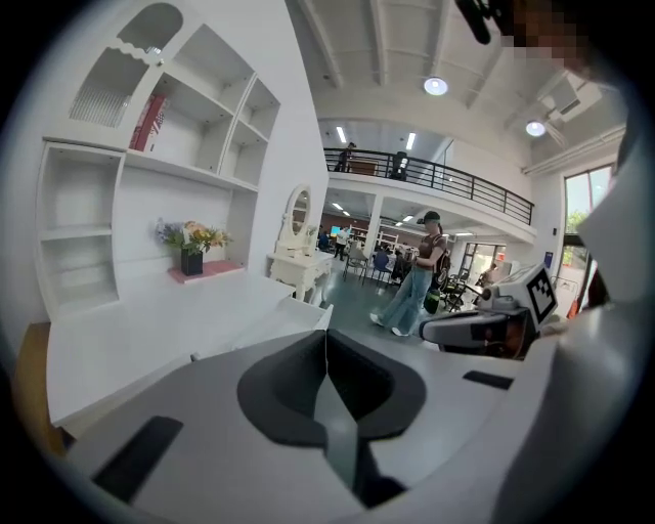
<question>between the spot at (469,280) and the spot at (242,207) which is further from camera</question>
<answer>The spot at (469,280)</answer>
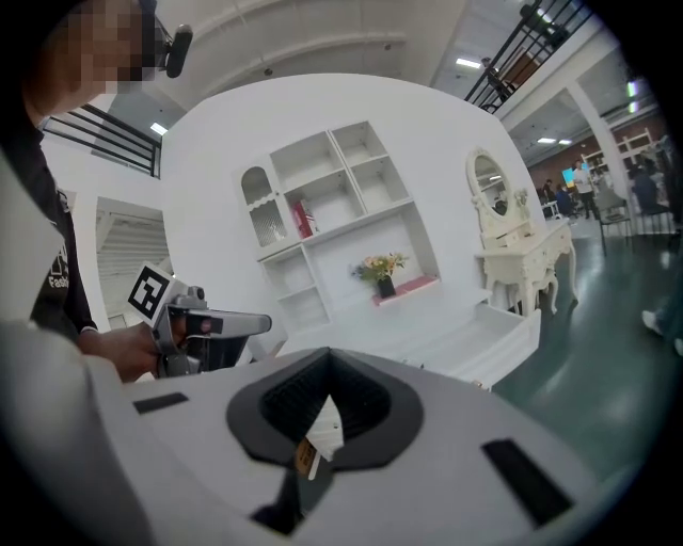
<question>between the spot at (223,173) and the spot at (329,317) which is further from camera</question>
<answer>The spot at (223,173)</answer>
